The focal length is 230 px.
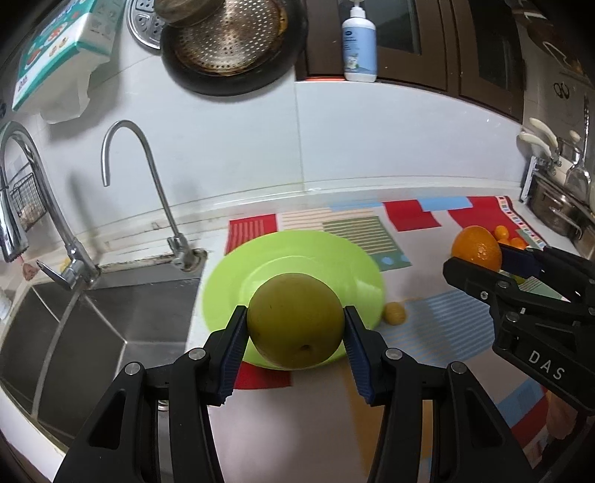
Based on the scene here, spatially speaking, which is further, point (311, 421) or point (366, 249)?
point (366, 249)

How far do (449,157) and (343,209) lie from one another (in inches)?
11.37

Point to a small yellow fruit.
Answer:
(395, 313)

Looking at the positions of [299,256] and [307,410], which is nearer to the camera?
[307,410]

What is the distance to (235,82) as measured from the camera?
0.857 feet

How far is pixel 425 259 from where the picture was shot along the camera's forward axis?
311 millimetres

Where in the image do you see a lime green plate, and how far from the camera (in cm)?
(231,271), 30.4 cm

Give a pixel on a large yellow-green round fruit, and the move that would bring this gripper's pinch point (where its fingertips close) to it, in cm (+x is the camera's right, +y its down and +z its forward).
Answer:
(296, 320), offset (0.1, -0.6, -3.6)

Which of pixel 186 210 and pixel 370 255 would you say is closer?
pixel 370 255

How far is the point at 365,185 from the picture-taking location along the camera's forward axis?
422mm

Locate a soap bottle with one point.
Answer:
[359, 45]

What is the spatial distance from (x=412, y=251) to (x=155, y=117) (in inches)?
19.15

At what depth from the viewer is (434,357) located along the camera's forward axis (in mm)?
191

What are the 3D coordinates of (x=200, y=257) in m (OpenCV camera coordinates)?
(-0.165, 0.008, 0.377)

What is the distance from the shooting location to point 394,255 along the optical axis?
32.3 centimetres

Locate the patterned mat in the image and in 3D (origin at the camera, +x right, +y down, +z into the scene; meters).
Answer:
[446,334], at (0.175, 0.095, 0.209)

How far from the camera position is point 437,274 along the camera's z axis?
0.933 feet

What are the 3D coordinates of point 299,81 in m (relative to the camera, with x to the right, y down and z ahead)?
(0.008, -0.277, 0.294)

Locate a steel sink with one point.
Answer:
(93, 323)

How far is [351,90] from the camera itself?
0.306m

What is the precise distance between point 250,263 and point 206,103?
0.272 metres

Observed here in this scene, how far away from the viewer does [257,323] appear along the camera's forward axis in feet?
0.328

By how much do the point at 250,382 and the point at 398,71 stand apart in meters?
0.586
